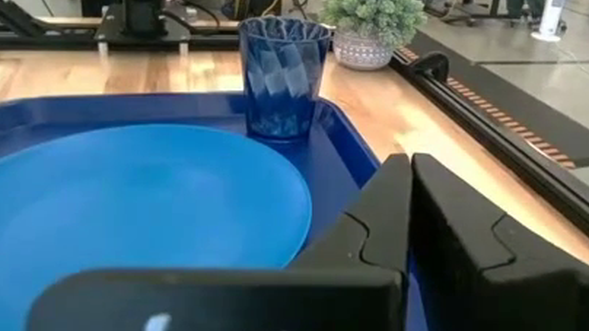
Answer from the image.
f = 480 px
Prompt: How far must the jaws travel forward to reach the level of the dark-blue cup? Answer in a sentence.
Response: Depth-wise, along the approach, the dark-blue cup lies in front of the fingers by 31.1 centimetres.

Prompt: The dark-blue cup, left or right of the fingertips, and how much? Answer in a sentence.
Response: Laterally, the dark-blue cup lies away from the gripper tips by 7.7 centimetres to the left.

